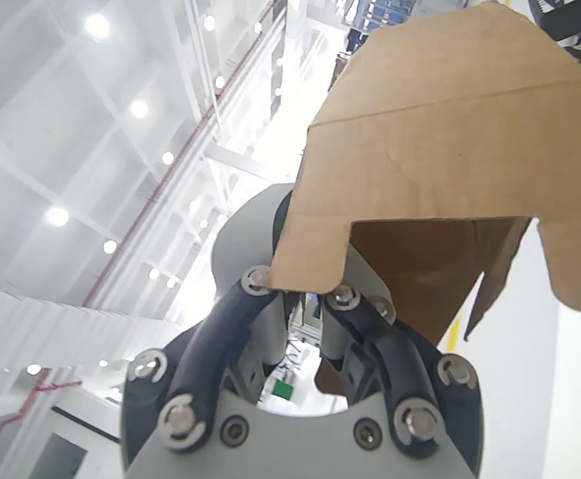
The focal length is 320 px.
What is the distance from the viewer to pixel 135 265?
24.822 ft

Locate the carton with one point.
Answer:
[469,151]

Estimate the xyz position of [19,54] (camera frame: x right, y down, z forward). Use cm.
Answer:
(-384.5, -259.6, 409.0)

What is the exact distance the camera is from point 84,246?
265.97 inches

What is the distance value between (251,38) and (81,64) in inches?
150.97

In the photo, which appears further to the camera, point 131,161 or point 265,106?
point 265,106

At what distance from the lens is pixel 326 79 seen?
7198mm

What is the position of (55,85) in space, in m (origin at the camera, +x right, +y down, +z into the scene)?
(-3.776, -2.459, 4.772)

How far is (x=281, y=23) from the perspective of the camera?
6.993m

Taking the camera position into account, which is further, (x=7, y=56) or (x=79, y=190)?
(x=79, y=190)

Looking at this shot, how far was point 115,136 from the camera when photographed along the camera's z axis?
623.4cm

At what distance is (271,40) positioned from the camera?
23.224 ft

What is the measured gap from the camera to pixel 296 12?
648.4 cm

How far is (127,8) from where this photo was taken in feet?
16.804

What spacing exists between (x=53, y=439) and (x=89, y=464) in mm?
975

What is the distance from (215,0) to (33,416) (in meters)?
9.500

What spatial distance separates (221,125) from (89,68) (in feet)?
10.013

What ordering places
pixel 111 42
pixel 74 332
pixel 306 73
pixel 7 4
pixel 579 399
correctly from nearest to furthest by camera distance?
pixel 579 399 → pixel 7 4 → pixel 111 42 → pixel 74 332 → pixel 306 73
